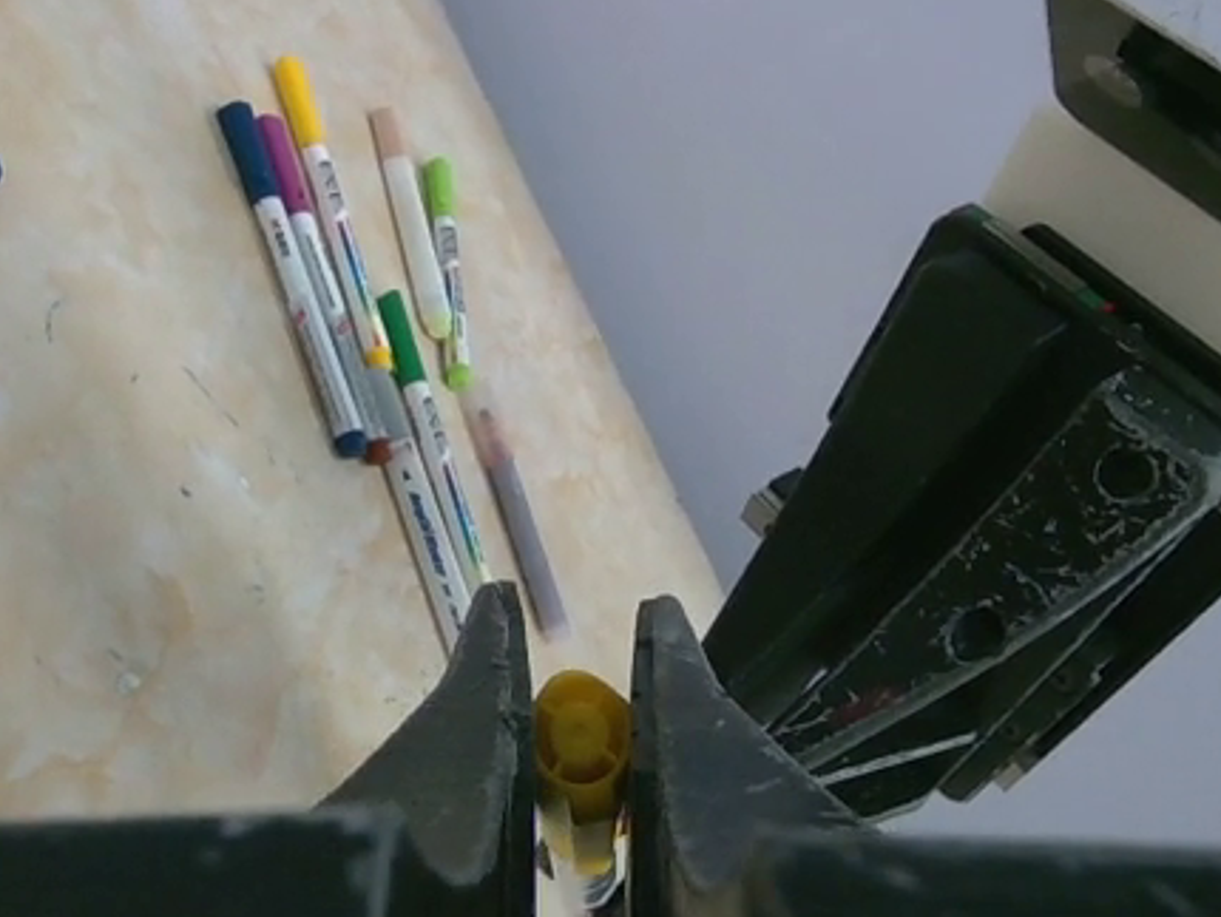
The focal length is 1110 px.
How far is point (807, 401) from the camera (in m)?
0.702
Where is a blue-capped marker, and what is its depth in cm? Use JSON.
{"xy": [259, 180], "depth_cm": 40.1}
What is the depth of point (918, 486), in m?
0.176
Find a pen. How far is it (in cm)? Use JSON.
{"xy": [430, 427], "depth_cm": 43.3}
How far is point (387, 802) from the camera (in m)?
0.080
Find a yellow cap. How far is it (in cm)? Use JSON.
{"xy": [291, 75], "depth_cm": 45.2}
